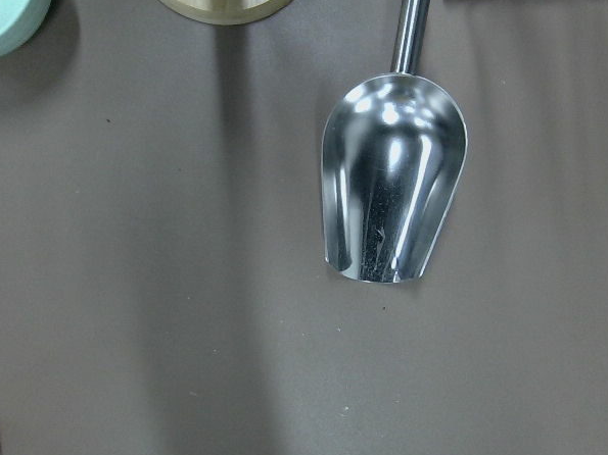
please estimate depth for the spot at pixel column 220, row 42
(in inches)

14.1 in

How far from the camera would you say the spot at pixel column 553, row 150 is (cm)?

35.4 cm

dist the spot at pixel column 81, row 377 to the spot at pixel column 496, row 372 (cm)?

31.3 cm

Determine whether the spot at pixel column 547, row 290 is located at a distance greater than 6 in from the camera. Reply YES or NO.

YES

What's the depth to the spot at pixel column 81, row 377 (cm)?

35.9 cm

